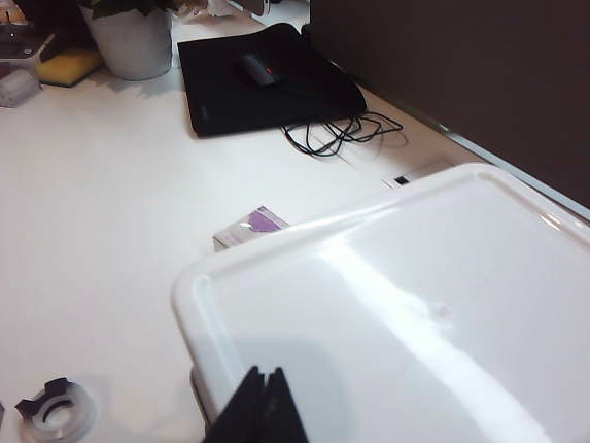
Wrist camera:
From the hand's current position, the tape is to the left.
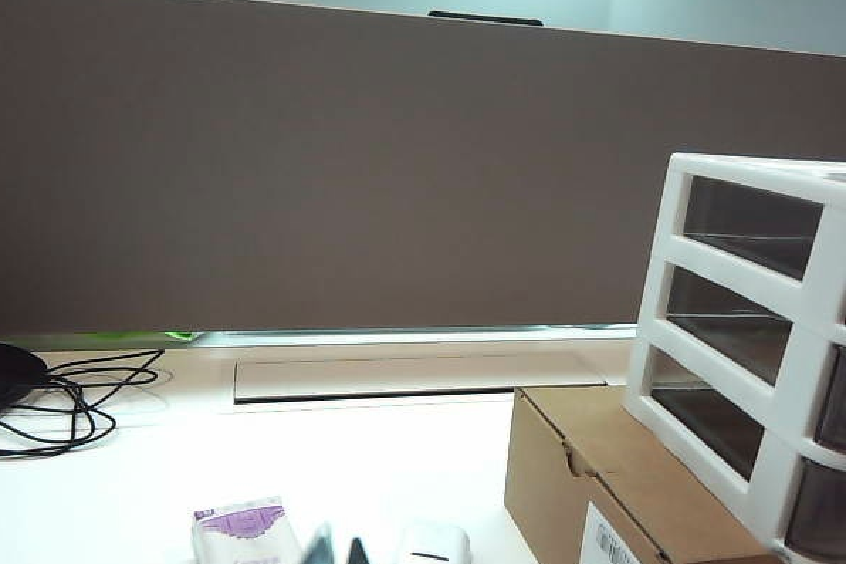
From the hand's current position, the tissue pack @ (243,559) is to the left.
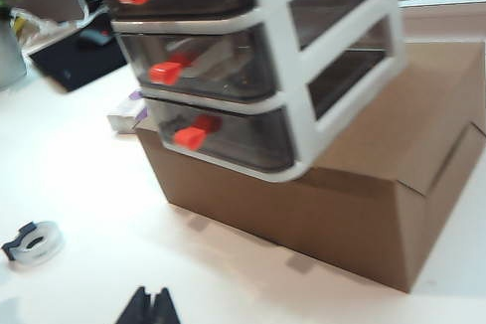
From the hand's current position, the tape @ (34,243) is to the left.
